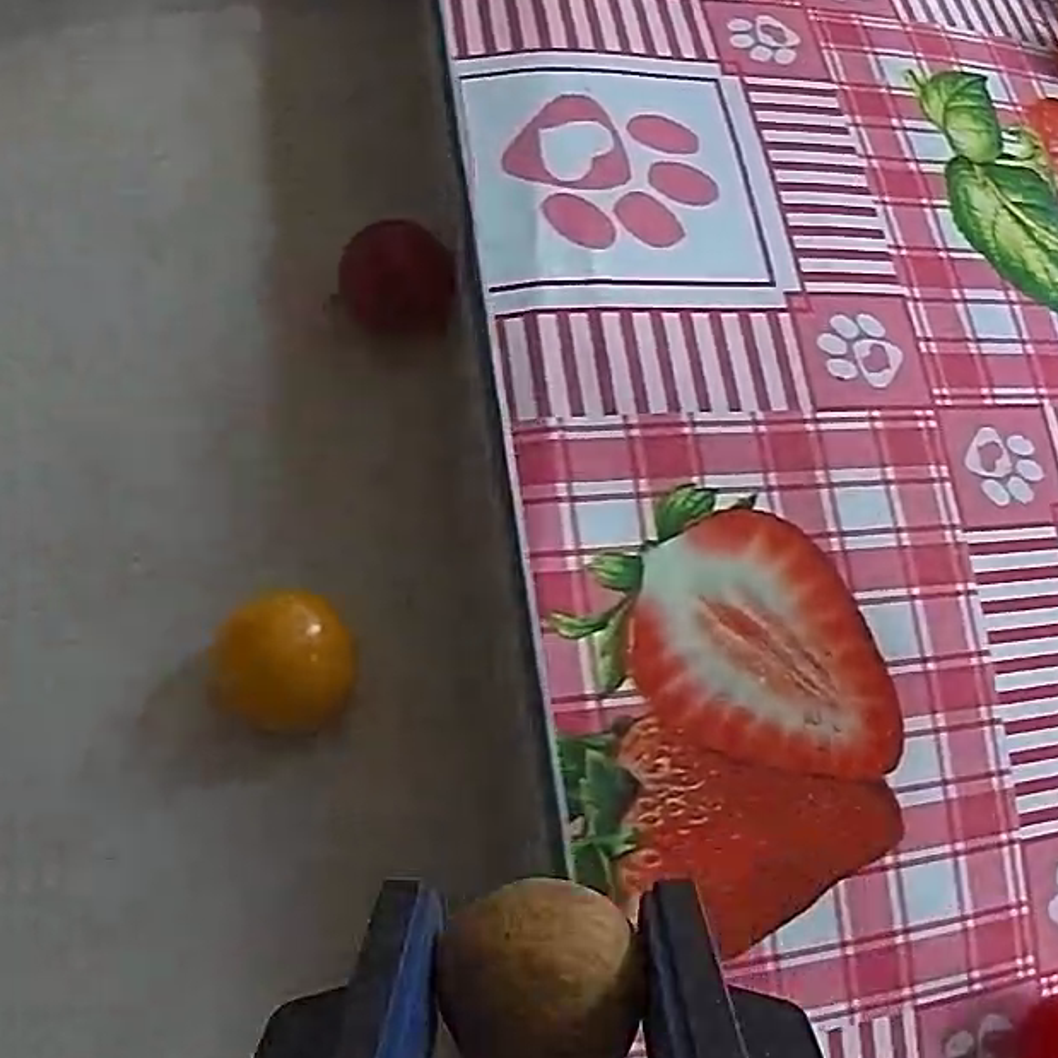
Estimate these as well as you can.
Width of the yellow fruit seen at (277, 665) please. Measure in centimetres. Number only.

2.4

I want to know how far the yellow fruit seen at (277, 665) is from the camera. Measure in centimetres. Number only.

16.5

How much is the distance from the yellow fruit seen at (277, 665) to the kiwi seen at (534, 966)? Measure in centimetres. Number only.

7.5

